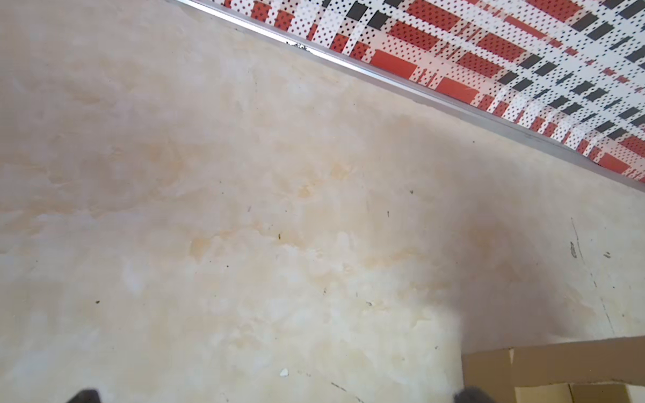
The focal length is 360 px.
Q1. Report the depth value at pixel [554, 137]. No need to be exact.
A1. 66 centimeters

Q2. Depth to pixel [49, 41], please. No need to be exact.
A2. 28 centimeters

Q3. Looking at this photo, is pixel [311, 208] farther from the camera than pixel [82, 304]?
A3. Yes

Q4. Estimate the camera's range to pixel [593, 229]. No need to be exact.
A4. 57 centimeters

Q5. For this image, determine the depth of pixel [95, 272]. No need to be exact.
A5. 24 centimeters

Q6. For this image, determine the depth of pixel [2, 310]. No need to be exact.
A6. 20 centimeters

